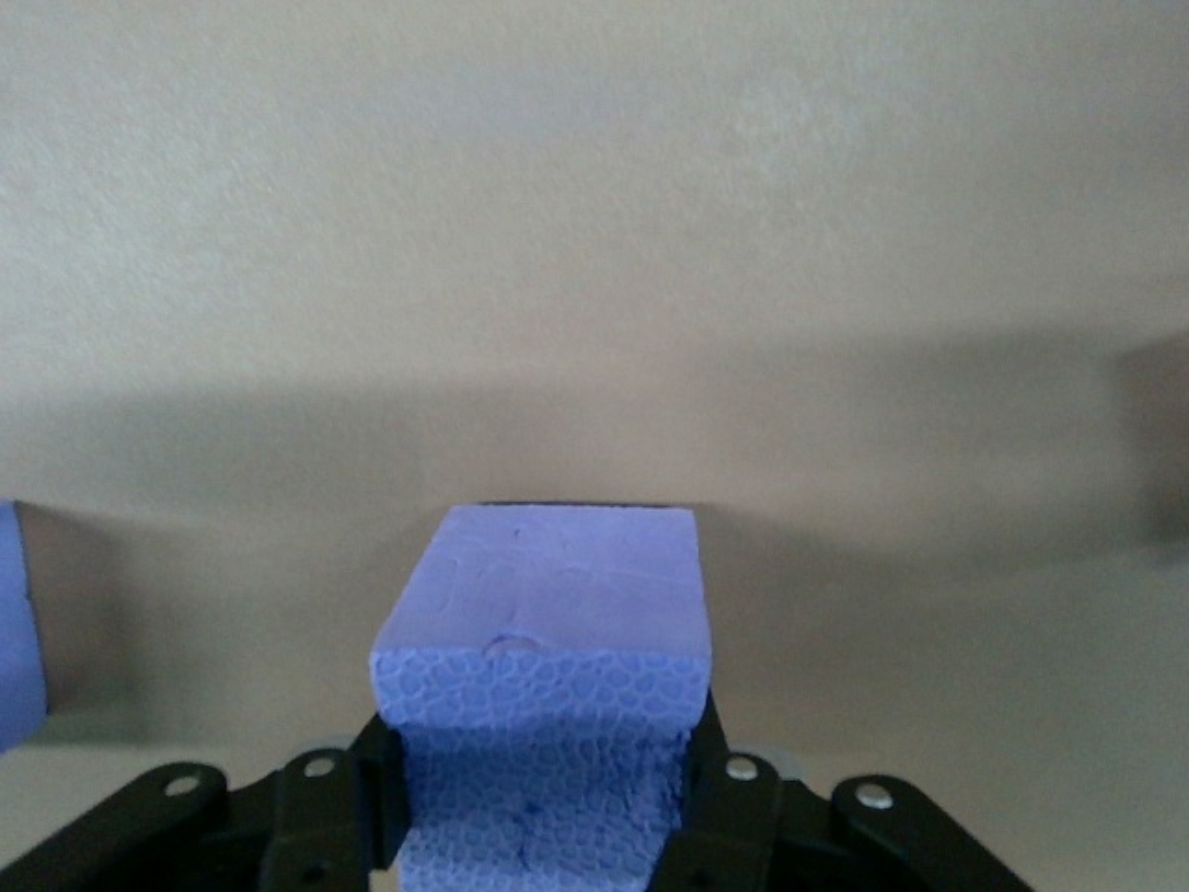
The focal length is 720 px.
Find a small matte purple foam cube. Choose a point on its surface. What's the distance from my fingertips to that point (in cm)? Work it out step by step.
Where the fingertips would meet: at (555, 726), depth ≈ 16.4 cm
Small matte purple foam cube: at (543, 649), depth ≈ 12.1 cm
Forward = object depth − fingertip depth = 12.1 − 16.4 = -4.3 cm
Right of the fingertips ≈ 0.1 cm
Down from the fingertips ≈ -2.9 cm
Total distance = √(forward² + right² + down²) = √((-4.3)² + 0.1² + (-2.9)²) = 5.2 cm
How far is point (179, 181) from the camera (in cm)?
16.3
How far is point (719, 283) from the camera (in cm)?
17.0
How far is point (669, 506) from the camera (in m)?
0.182
